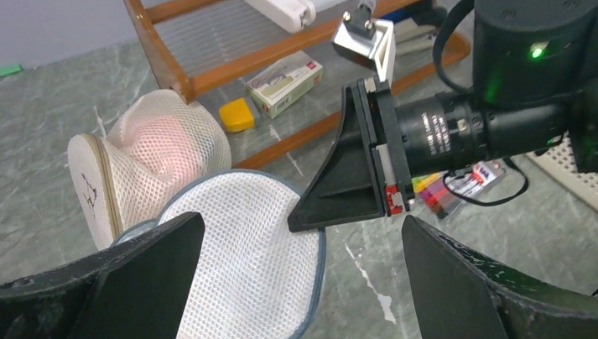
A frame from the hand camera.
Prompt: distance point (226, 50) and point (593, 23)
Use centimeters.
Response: 34.7 centimetres

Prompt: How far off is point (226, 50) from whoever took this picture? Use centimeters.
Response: 42.3 centimetres

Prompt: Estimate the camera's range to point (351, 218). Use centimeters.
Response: 27.0 centimetres

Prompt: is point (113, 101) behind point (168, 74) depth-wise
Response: Yes

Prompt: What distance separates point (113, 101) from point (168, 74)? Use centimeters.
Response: 21.3 centimetres

